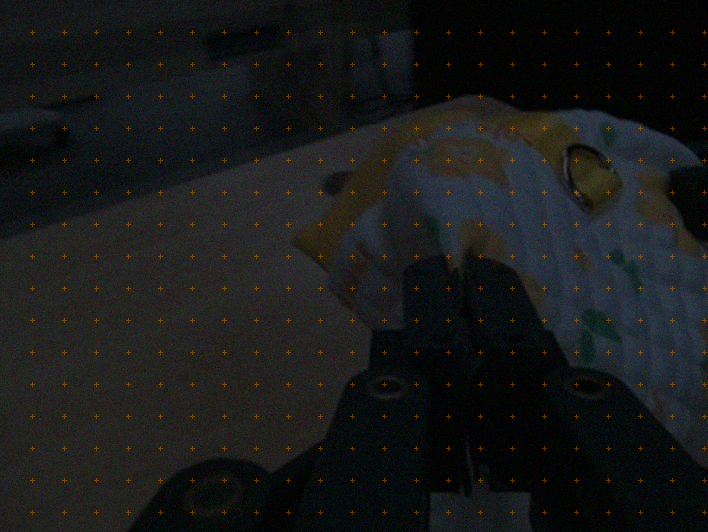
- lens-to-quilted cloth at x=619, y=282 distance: 15.6 centimetres
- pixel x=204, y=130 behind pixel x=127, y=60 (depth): 47.1 centimetres
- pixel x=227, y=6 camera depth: 132.0 centimetres
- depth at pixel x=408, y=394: 6.9 centimetres
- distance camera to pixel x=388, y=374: 7.3 centimetres
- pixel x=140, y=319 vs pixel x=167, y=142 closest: Pixel x=140, y=319
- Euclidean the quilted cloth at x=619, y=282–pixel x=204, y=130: 172.0 centimetres
